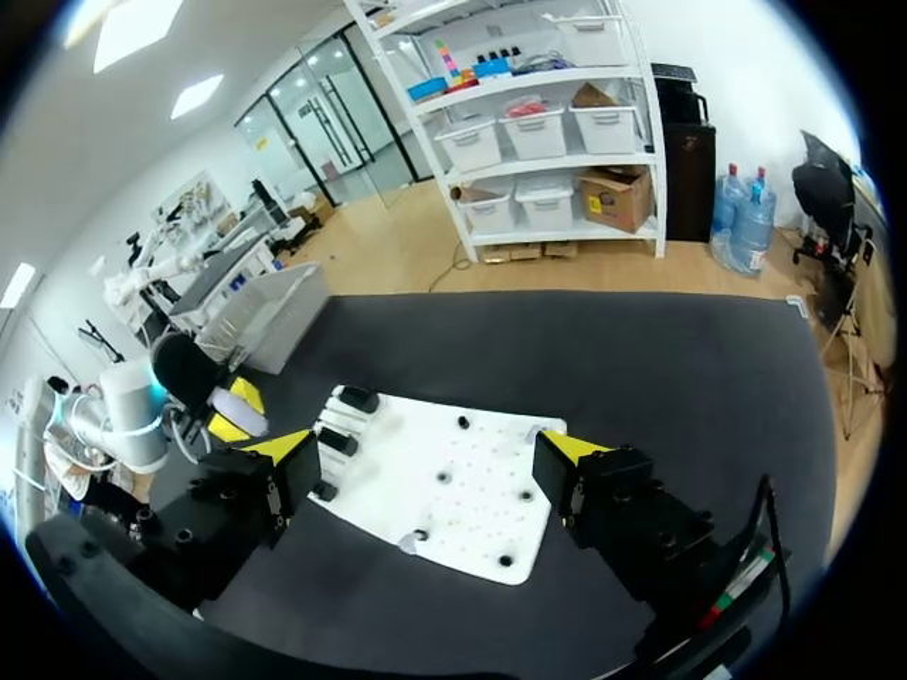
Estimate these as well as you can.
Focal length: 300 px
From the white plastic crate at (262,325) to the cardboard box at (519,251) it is 1416 mm.
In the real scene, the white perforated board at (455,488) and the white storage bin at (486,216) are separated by 1536 mm, point to point.
